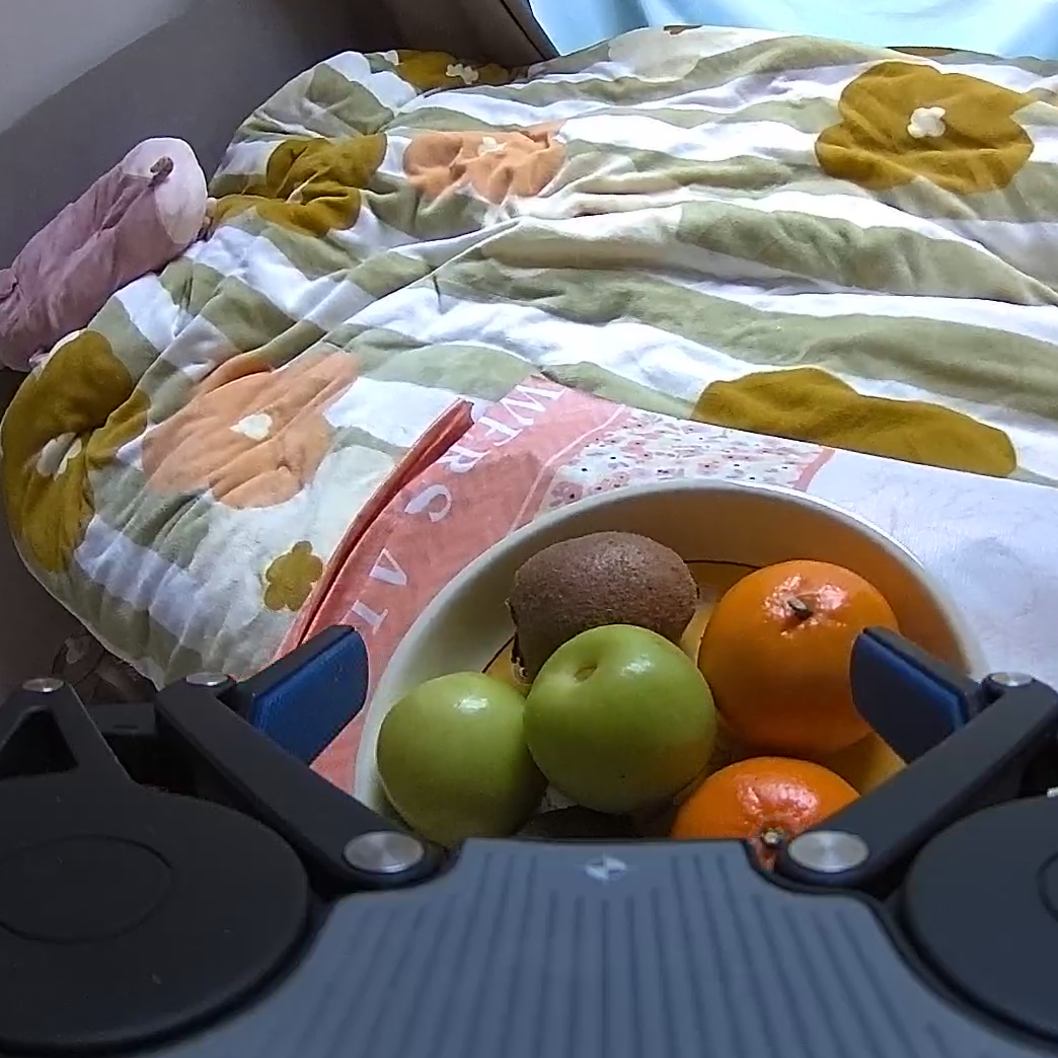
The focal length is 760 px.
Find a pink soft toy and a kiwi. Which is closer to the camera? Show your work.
Pink soft toy: pixel (138, 217), depth ~ 84.2 cm
Kiwi: pixel (600, 579), depth ~ 24.4 cm
Compare the depths: 24.4 < 84.2
Closer to the camera: kiwi
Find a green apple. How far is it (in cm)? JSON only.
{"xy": [617, 710], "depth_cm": 19.5}
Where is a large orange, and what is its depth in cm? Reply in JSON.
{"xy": [774, 652], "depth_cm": 20.2}
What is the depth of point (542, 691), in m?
0.209
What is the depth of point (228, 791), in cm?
6.8
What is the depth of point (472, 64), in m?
1.346
